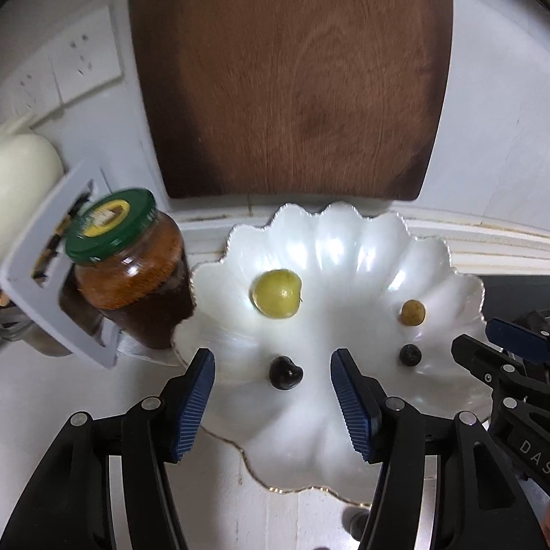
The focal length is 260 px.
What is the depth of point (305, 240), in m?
0.283
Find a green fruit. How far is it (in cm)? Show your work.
Location: (276, 291)
Edge pixels: (251, 292), (300, 295)
Apparent size = sqrt((300 - 251)^2 + (295 - 292)^2) = 49 px
Actual size: about 4.5 cm
Depth = focal length * actual size / apparent size = 260 * 4.5 / 49 = 23.9 cm
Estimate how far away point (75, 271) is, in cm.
16.9
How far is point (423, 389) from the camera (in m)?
0.200
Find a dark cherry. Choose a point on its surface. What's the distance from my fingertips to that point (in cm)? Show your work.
Where the fingertips would meet: at (271, 355), depth: about 13.1 cm
Dark cherry: at (286, 375), depth: about 20.4 cm
Forward = object depth - fingertip depth = 20.4 - 13.1 = 7.3 cm
Right of the fingertips: about 1.2 cm
Down from the fingertips: about 3.7 cm
Straight-line distance = sqrt(forward^2 + right^2 + down^2) = sqrt(7.3^2 + 1.2^2 + 3.7^2) = 8.3 cm
